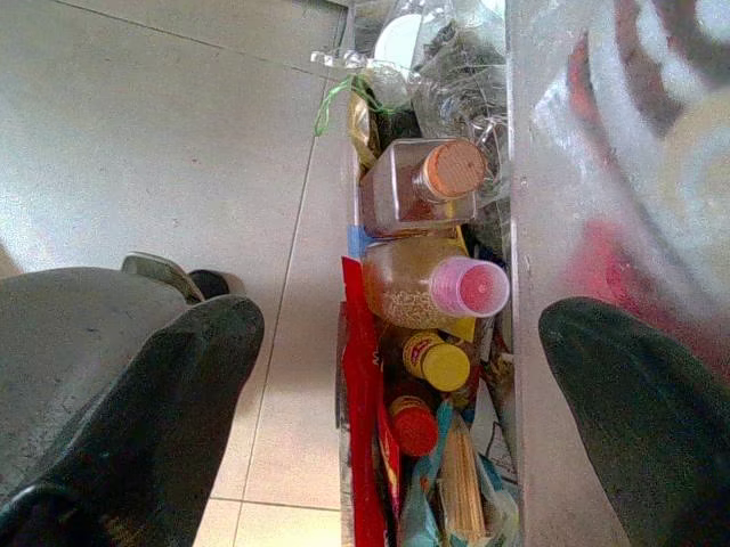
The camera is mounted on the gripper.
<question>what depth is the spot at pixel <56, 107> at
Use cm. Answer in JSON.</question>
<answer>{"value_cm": 56.0}</answer>
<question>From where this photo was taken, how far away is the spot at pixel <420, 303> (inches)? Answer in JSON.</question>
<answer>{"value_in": 13.2}</answer>
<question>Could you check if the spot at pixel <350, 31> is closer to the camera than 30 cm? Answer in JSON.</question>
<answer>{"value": false}</answer>
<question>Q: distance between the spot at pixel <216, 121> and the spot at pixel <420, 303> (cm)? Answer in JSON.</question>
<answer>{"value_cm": 41.1}</answer>
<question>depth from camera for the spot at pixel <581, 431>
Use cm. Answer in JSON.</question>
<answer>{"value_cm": 9.0}</answer>
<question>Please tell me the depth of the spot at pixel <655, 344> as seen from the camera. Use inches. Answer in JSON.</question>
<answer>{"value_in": 2.8}</answer>
